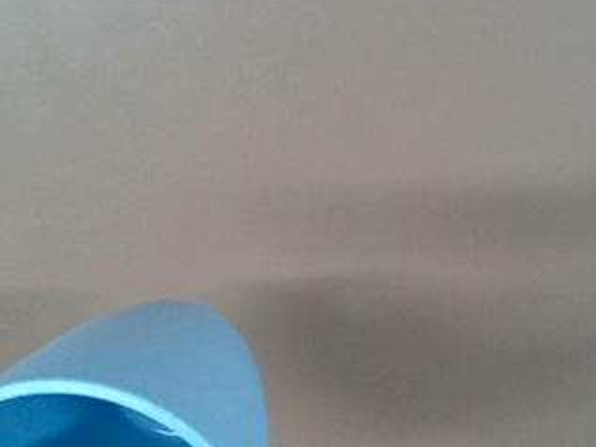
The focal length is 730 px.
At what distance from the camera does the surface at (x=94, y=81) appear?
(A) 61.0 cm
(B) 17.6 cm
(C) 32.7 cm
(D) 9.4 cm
(C)
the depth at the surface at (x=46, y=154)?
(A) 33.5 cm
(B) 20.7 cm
(A)
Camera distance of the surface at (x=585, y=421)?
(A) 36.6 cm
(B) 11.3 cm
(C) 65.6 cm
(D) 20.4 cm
(A)
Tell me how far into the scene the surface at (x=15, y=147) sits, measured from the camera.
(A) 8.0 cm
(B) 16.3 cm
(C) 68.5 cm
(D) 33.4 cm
(D)
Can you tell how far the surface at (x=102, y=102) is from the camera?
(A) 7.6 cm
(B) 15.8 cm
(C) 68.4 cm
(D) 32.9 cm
(D)
